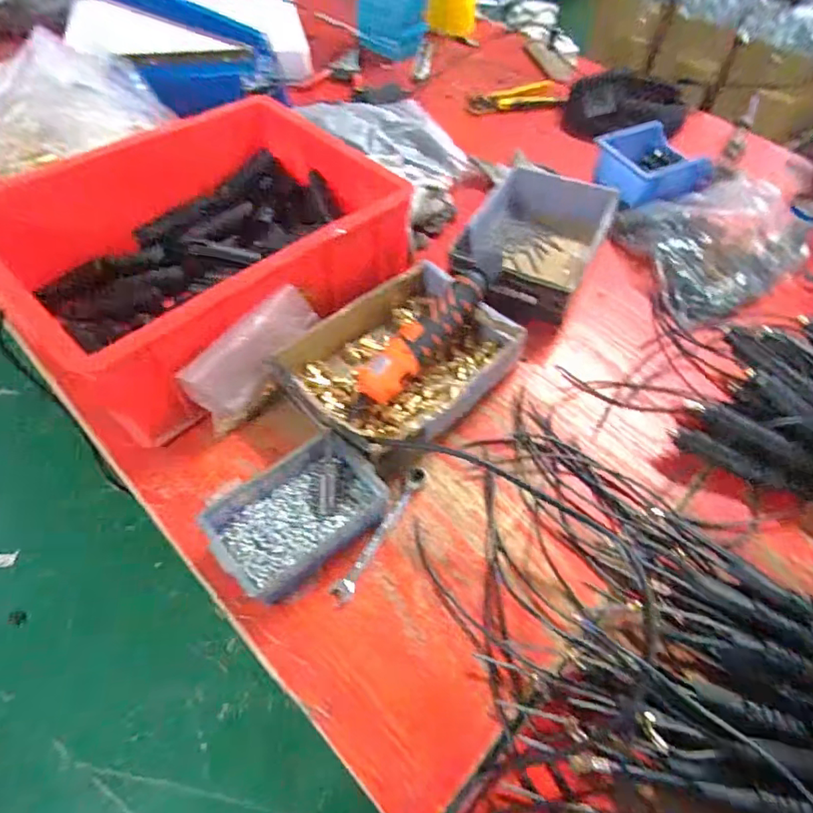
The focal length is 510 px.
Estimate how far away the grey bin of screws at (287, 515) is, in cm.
47.9
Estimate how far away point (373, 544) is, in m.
0.493
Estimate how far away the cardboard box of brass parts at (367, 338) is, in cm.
58.5
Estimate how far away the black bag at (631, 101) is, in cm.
101.2
